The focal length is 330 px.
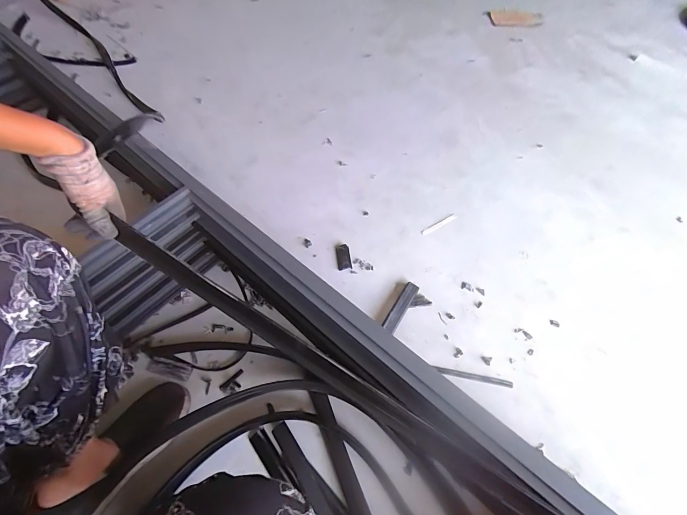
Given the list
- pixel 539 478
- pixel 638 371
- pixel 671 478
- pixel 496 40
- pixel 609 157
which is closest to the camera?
pixel 539 478

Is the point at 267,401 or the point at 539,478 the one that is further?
the point at 267,401

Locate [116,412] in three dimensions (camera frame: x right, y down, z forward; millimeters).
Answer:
(-442, 301, 645)

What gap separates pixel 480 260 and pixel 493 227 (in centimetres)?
11.4

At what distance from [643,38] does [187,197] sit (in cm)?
193.0

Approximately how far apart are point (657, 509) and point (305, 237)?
0.84 metres

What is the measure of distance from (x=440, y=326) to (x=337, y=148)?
630 millimetres

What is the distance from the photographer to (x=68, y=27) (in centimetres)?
155.9

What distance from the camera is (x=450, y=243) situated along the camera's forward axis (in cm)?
83.4

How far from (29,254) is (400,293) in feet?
2.06

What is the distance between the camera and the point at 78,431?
41.7 cm

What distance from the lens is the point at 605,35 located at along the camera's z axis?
139.6 centimetres

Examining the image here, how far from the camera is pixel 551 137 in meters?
1.05

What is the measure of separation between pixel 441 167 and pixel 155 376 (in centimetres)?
89.2

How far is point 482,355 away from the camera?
0.69 metres

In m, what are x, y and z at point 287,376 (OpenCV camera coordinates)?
(-0.110, 0.232, 0.648)

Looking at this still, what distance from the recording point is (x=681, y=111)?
111.4 cm

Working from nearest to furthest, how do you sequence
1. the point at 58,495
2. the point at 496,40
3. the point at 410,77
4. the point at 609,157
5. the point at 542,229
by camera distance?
the point at 58,495 < the point at 542,229 < the point at 609,157 < the point at 410,77 < the point at 496,40

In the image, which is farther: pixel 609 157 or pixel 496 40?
pixel 496 40

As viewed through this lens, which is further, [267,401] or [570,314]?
[570,314]

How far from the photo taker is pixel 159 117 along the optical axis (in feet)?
3.04

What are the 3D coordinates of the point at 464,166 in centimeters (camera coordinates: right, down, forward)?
(34.9, -26.4, 95.9)

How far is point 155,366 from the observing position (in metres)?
0.69
